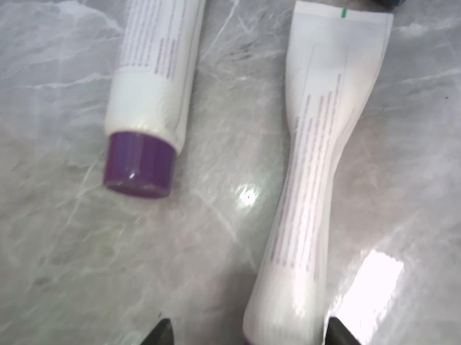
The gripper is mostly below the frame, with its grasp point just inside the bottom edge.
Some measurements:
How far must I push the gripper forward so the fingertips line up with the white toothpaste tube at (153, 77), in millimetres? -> 54 mm
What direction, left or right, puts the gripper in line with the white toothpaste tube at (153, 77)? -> left
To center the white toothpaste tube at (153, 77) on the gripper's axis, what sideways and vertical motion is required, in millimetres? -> 44 mm left; 83 mm up
